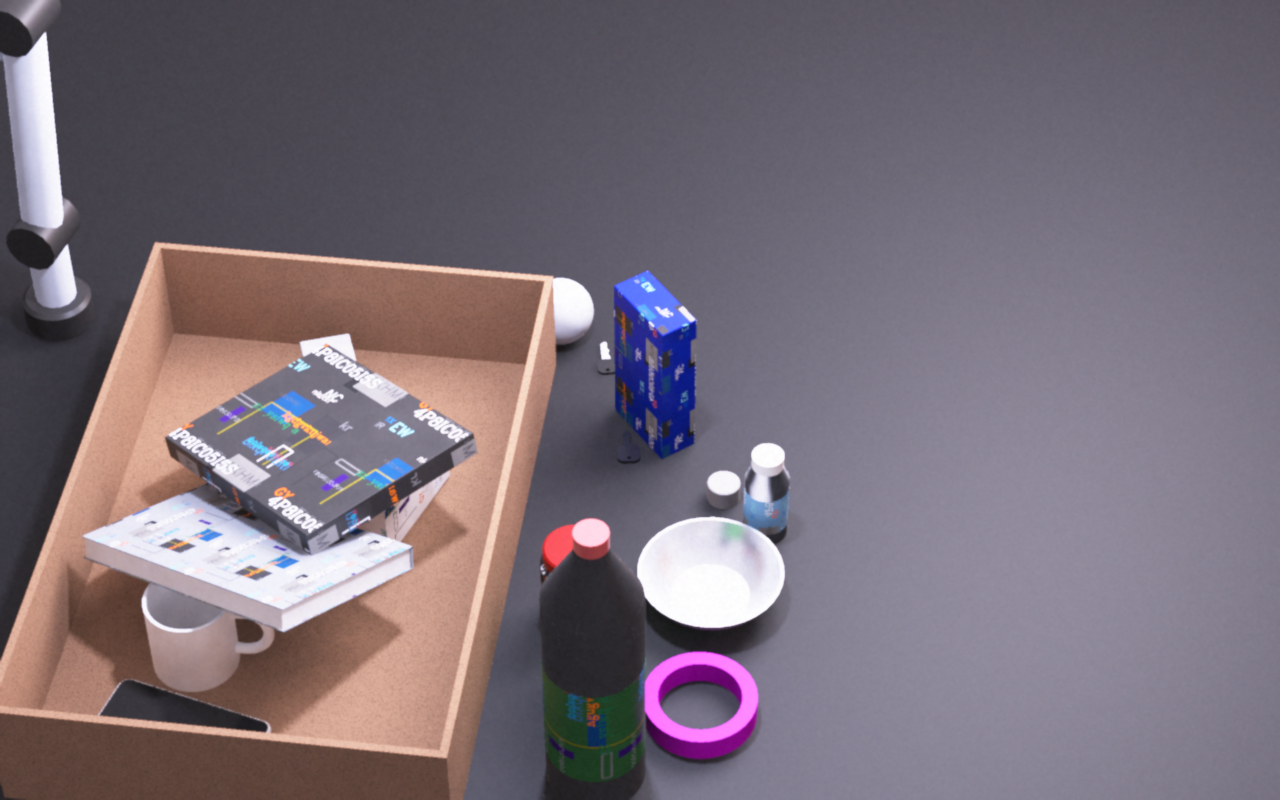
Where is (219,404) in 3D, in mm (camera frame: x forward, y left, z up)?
(2901, 418, -4)

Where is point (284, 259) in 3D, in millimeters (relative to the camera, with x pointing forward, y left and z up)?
(2881, 351, 139)

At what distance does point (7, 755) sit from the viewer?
2516 mm

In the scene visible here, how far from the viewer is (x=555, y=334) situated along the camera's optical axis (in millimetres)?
2928

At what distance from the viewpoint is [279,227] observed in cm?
309.3

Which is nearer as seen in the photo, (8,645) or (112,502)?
(8,645)

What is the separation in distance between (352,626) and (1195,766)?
77.5 centimetres

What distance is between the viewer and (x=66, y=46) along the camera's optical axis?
3.313m

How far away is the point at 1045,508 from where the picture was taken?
2.803 m

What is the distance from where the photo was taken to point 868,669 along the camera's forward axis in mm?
2662

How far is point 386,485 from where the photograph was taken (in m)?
2.636

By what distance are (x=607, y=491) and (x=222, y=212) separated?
58.2 cm

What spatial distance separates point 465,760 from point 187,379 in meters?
0.587

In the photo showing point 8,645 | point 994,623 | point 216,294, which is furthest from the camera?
point 216,294

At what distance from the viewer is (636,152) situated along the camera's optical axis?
10.429 ft

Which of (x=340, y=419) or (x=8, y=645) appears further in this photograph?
(x=340, y=419)

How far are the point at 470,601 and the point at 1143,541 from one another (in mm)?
641

